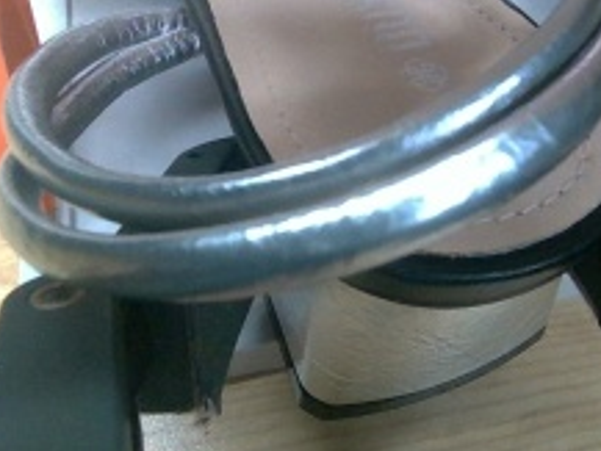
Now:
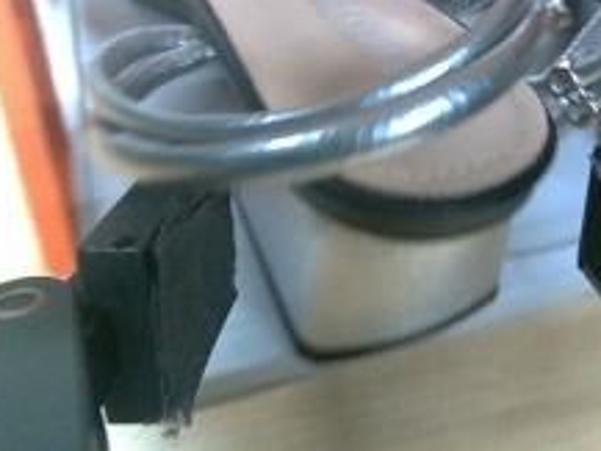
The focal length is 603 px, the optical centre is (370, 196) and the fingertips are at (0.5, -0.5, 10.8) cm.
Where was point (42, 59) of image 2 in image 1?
[24, 8]
